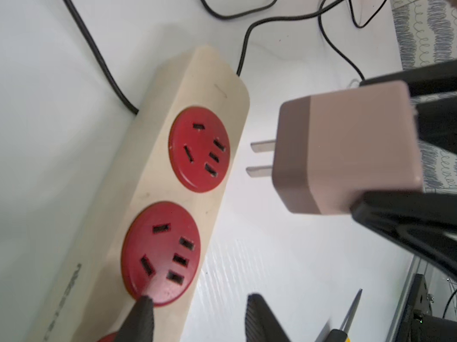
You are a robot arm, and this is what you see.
(1) If a detector's box for the power strip landed squarely on the adapter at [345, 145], is the box displaced to the right or left of where it belongs?
Solution: Right.
(2) Suppose I flip the picture like a mirror. Where does the adapter land relative to the power strip: right or left?
Solution: Left.
